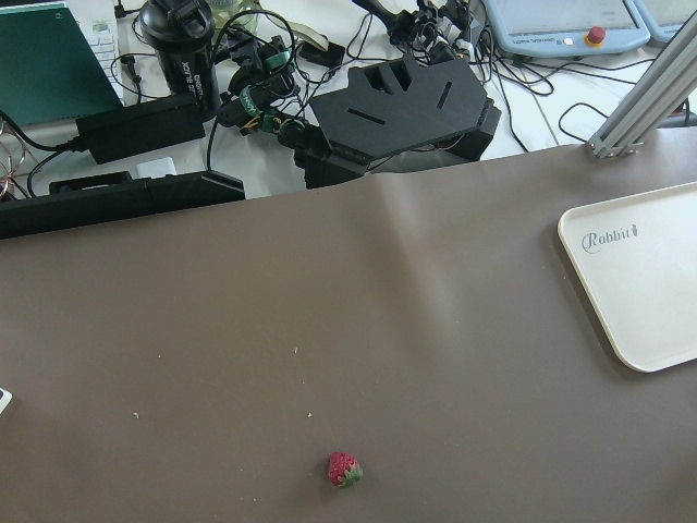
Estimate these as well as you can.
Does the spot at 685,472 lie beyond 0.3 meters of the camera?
Yes.

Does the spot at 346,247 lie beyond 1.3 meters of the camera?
No.

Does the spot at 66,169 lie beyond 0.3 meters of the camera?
Yes.

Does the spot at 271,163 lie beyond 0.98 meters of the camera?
No.

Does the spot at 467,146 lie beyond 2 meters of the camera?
No.

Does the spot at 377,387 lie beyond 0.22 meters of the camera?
Yes.

